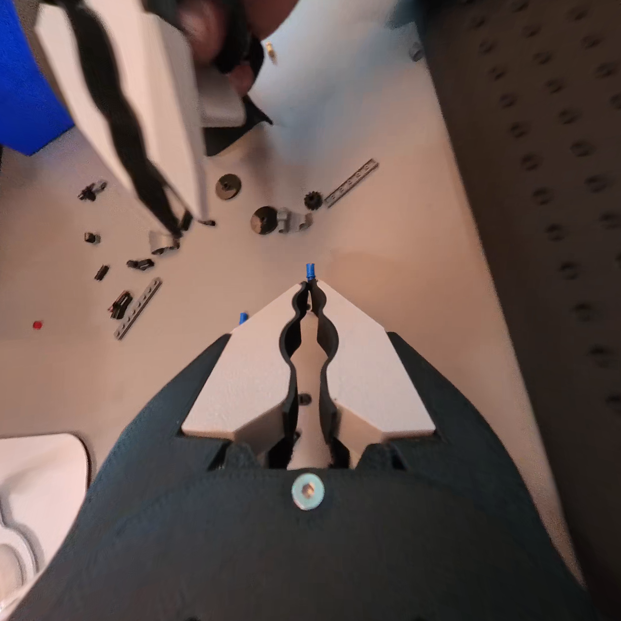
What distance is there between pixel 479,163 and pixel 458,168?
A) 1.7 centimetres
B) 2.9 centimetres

A

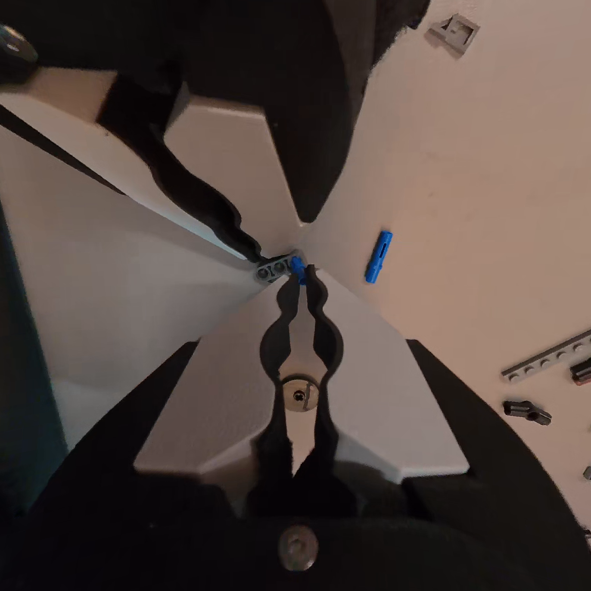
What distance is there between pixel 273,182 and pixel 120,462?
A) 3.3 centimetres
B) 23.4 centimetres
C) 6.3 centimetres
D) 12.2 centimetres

C

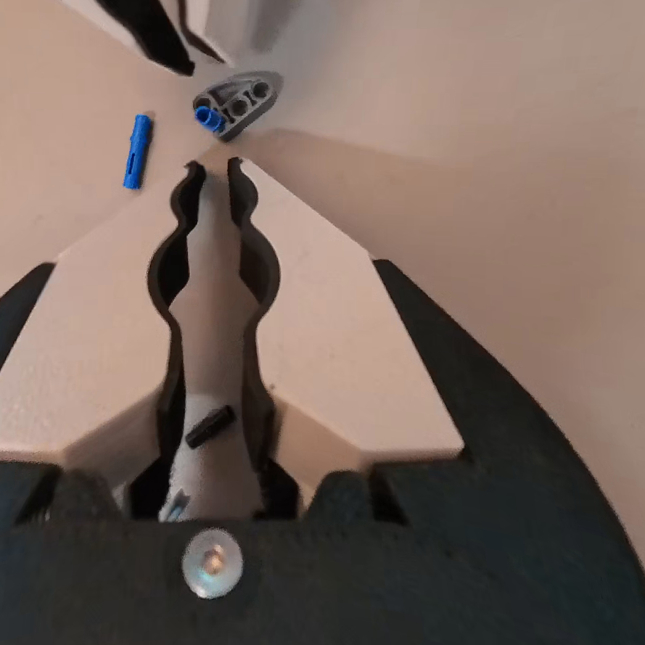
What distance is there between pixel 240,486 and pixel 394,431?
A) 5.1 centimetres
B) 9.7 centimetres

B

